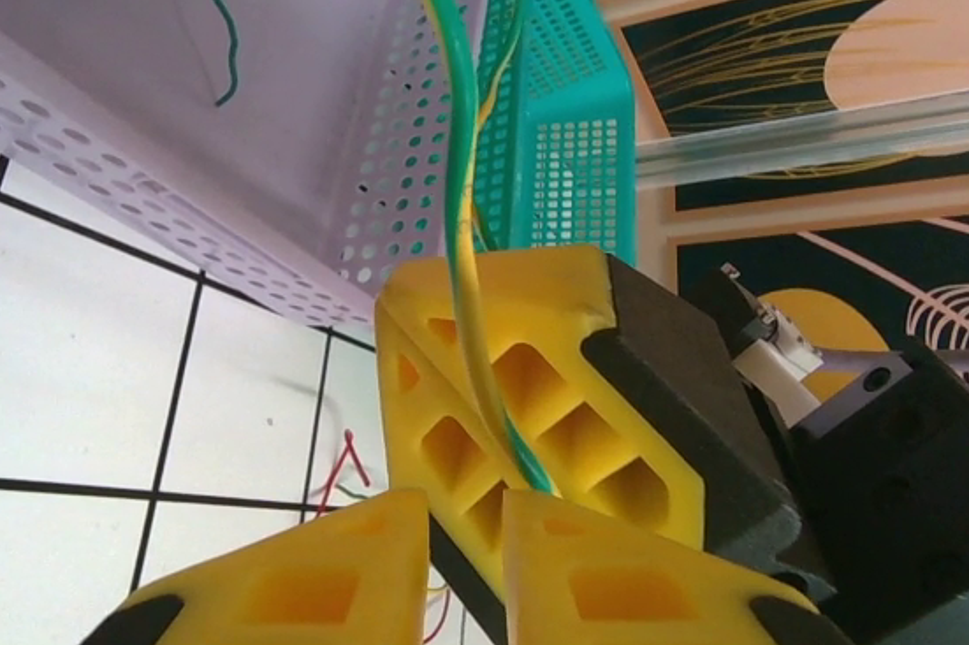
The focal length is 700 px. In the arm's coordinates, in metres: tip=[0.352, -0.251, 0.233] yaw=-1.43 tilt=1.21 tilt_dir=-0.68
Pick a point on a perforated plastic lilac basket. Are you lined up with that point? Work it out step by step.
Perforated plastic lilac basket: at (338, 178)
Where the gripper would land, going straight down: left of the image
Gap right in the image ≈ 0.237 m
Gap up in the image ≈ 0.162 m
Image right, in the arm's axes = (cos(yaw), sin(yaw)) = (cos(-1.43), sin(-1.43)) = (0.140, -0.990)
Image up, in the arm's axes = (-sin(yaw), cos(yaw)) = (0.990, 0.140)
Move = gap right * image right + gap up * image up = 0.237 * (0.140, -0.990) + 0.162 * (0.990, 0.140) = (0.194, -0.212) m
Target = tip + move = (0.352, -0.251) + (0.194, -0.212) = (0.546, -0.463) m
Distance to move = sqrt(0.194^2 + (-0.212)^2) = 0.287 m
Lined up (within 0.02 m)? 0.287 >= 0.02, so no
